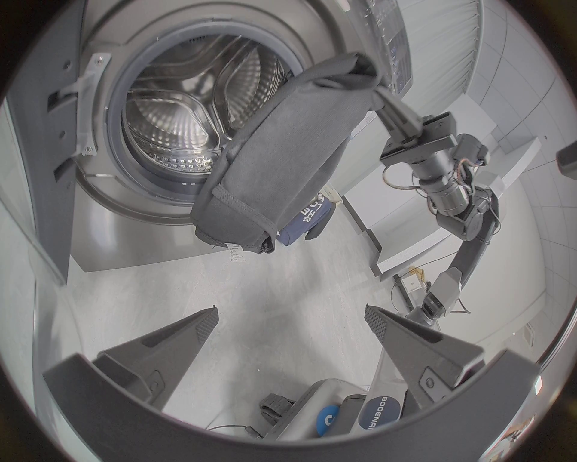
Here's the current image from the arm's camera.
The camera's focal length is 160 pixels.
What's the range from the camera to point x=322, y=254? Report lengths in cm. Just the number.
118.2

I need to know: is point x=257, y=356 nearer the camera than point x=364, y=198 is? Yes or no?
yes

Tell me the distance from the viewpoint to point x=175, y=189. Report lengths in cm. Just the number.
26.9

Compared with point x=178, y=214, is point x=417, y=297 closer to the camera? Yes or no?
no

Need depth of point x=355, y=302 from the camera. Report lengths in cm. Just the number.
112.2

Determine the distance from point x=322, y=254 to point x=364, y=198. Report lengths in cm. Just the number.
160.8

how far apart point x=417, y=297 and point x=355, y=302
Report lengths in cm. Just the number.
193.7

